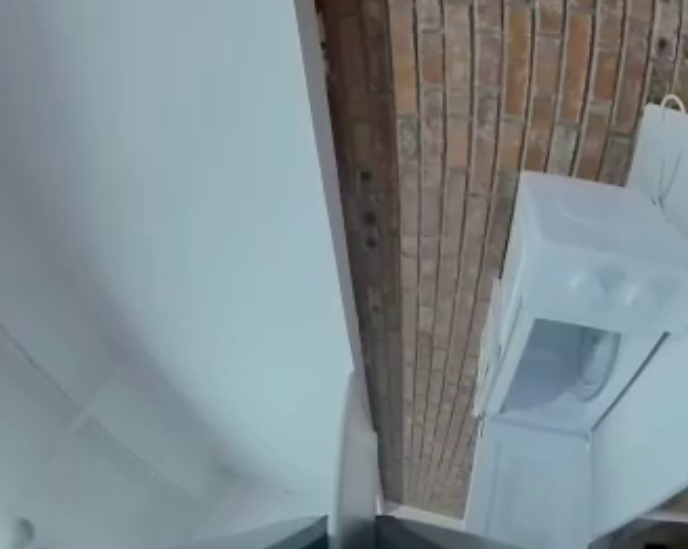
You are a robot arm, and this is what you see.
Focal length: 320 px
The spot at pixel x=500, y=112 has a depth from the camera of 65.1cm.
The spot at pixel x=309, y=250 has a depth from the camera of 85.6cm.
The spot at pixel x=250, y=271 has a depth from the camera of 95.9cm.
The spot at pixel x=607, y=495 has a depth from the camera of 36.2cm.
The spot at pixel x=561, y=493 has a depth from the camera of 43.0cm.
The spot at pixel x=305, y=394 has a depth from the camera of 127.5cm.
